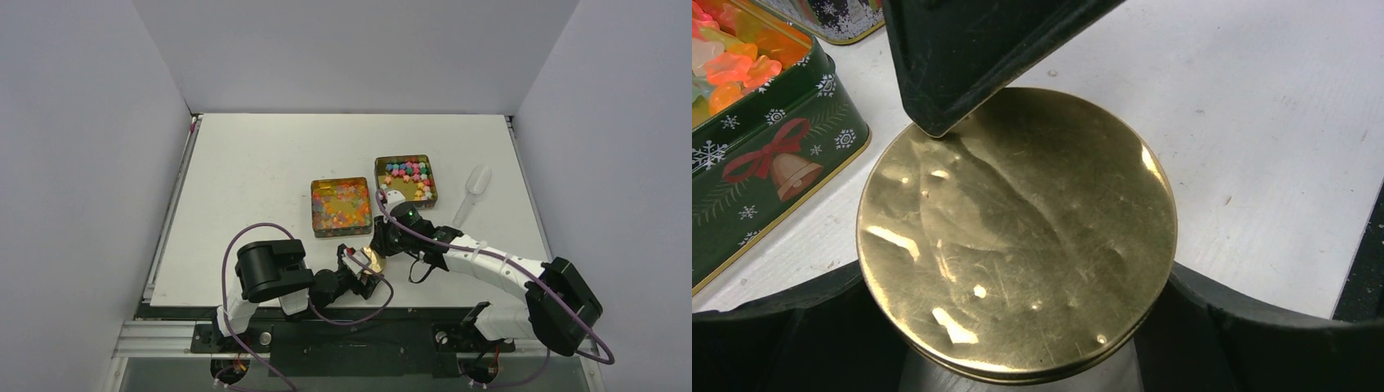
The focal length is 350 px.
[INFO] further back: pixel x=1191, y=104 or the gold lid at x=1018, y=236: pixel x=1191, y=104
[INFO] lens-to-pixel x=895, y=196 distance: 9.0 cm
[INFO] pixel x=1321, y=260 observed depth: 15.5 cm
[INFO] measured depth of pixel x=1156, y=236: 8.6 cm
[INFO] range pixel x=1026, y=121 to the gold lid at x=1018, y=236: 3.6 cm
